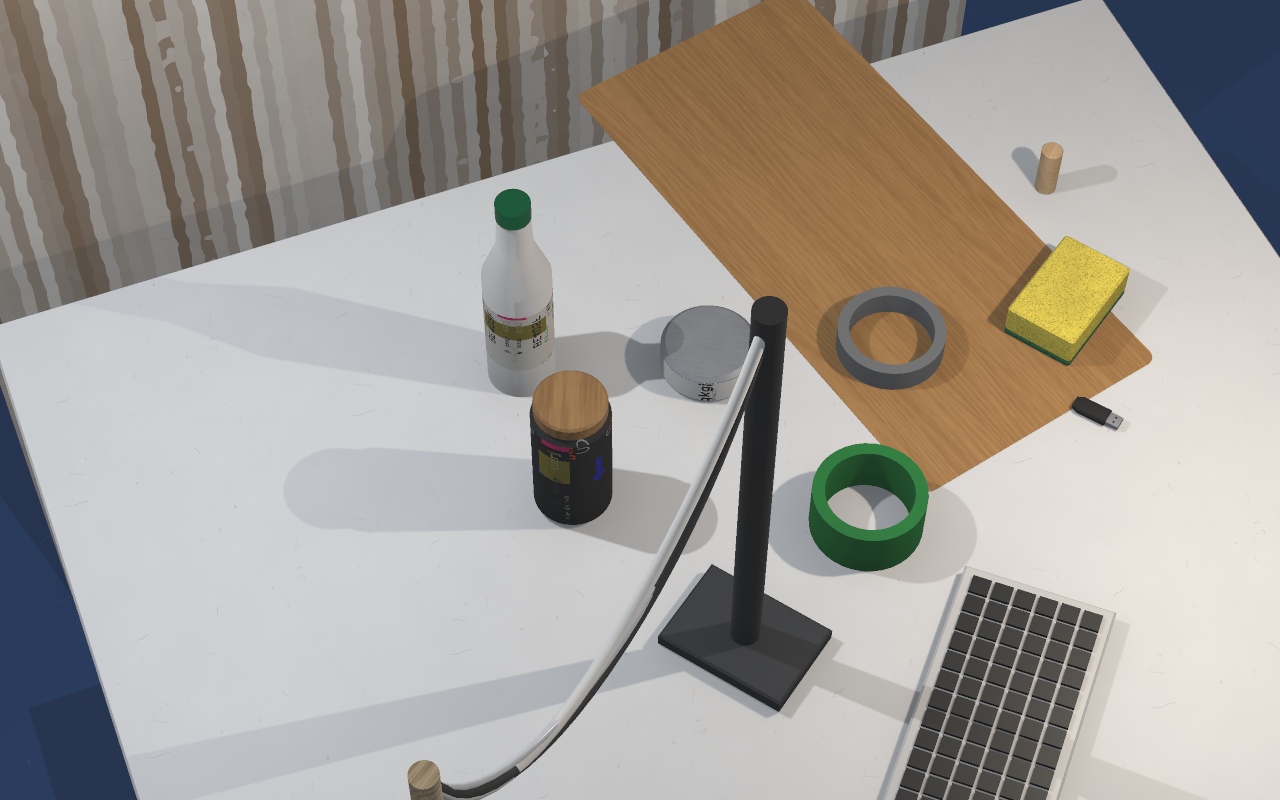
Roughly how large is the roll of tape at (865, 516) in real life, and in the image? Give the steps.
True size ≈ 10.8 cm
Opposite edges: (856, 569), (878, 444)
Size in pixels = √((878 − 856)² + (569 − 444)²) = 127 px
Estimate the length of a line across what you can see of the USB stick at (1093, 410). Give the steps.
True size ≈ 4.5 cm
Opposite edges: (1074, 401), (1120, 424)
Size in pixels = √((1120 − 1074)² + (424 − 401)²) = 51 px
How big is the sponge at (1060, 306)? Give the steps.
True size ≈ 10.9 cm
Opposite edges: (1031, 346), (1101, 253)
Size in pixels = √((1101 − 1031)² + (346 − 253)²) = 116 px
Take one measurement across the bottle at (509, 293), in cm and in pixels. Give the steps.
True size ≈ 5.9 cm
Opposite edges: (482, 295), (552, 290)
Size in pixels = √((552 − 482)² + (295 − 290)²) = 70 px
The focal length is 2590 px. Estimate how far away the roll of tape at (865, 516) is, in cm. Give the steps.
Distance from the camera = focal length × true size / size in pixels = 2590 × 10.8 / 127 = 220.3 cm
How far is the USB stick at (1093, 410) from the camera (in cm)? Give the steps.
Distance from the camera = focal length × true size / size in pixels = 2590 × 4.5 / 51 = 228.5 cm
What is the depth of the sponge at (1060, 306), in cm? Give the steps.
Distance from the camera = focal length × true size / size in pixels = 2590 × 10.9 / 116 = 243.4 cm
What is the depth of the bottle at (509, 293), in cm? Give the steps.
Distance from the camera = focal length × true size / size in pixels = 2590 × 5.9 / 70 = 218.3 cm
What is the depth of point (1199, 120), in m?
3.601
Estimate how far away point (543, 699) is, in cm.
209.9
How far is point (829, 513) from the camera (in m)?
2.146
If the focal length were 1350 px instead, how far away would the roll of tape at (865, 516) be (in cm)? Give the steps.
Distance from the camera = focal length × true size / size in pixels = 1350 × 10.8 / 127 = 114.8 cm
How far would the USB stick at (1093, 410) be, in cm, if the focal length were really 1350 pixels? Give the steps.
Distance from the camera = focal length × true size / size in pixels = 1350 × 4.5 / 51 = 119.1 cm
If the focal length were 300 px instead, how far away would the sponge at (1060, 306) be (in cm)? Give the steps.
Distance from the camera = focal length × true size / size in pixels = 300 × 10.9 / 116 = 28.2 cm
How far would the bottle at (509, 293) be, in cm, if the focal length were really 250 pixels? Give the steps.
Distance from the camera = focal length × true size / size in pixels = 250 × 5.9 / 70 = 21.1 cm
